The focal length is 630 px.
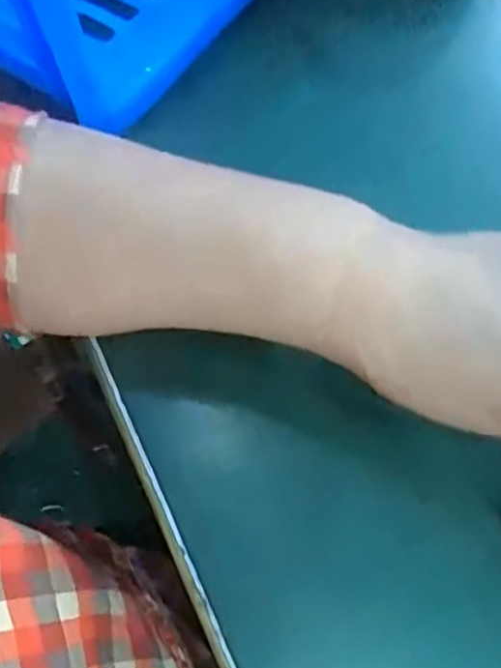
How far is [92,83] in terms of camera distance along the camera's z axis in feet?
1.037

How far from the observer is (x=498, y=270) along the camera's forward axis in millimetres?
224

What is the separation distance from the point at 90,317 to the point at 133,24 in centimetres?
19.2

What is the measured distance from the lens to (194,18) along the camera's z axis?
37.5 cm

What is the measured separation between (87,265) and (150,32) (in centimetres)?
18.0

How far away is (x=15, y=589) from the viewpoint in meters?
0.239

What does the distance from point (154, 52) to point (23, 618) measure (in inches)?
11.63

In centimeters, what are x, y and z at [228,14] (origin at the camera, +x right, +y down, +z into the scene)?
(-1.4, -18.5, 38.7)

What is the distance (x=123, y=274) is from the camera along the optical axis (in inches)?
10.06

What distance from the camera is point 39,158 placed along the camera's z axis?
0.248 meters

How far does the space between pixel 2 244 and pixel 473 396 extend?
0.612ft

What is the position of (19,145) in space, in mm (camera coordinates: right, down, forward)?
(-92, -74, 252)

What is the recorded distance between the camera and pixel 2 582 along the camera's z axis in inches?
9.24

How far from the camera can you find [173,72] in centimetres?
36.8

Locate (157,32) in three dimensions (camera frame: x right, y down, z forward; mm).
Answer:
(-53, -167, 366)

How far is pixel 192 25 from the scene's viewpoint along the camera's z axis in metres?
0.374
